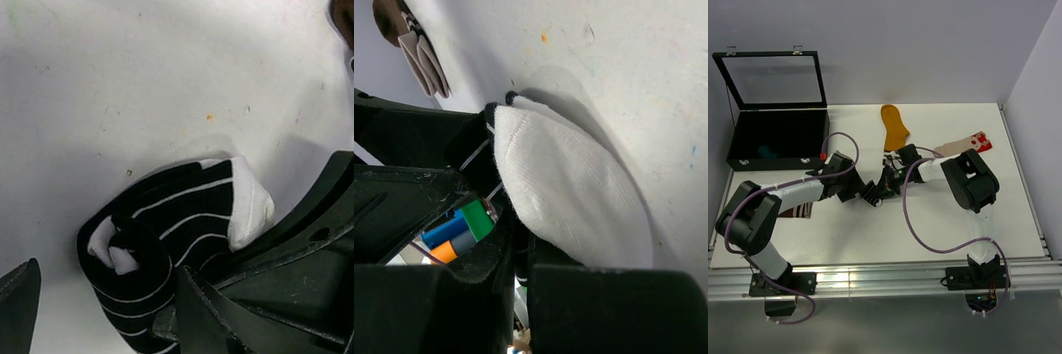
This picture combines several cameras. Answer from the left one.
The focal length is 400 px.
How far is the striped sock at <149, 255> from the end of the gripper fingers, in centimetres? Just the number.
2.1
